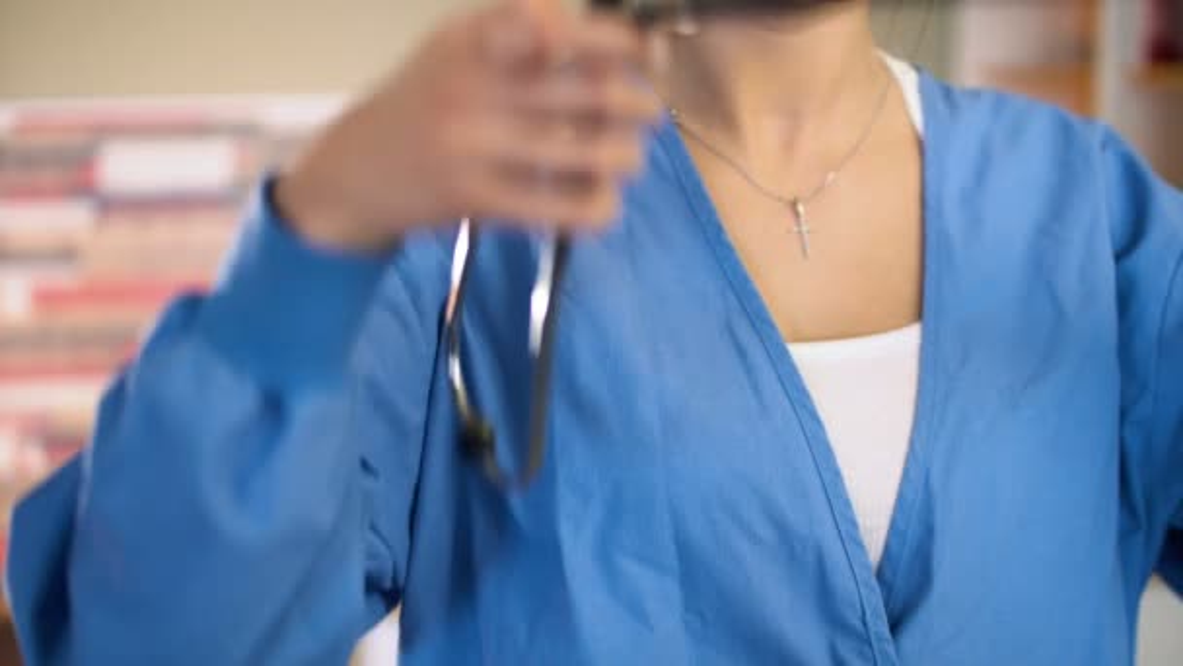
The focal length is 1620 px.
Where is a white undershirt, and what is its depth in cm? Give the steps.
Pixel: (870, 396)
Endpoints: (874, 563), (894, 61)
Span in pixels = √((894 − 874)² + (563 − 61)²) = 502 px
Real span ≈ 29.0 cm
Depth = focal length × real span / span in pixels = 1620 × 29.0 / 502 = 93.6 cm
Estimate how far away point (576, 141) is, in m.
0.657
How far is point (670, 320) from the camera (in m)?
0.930
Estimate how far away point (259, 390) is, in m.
0.733
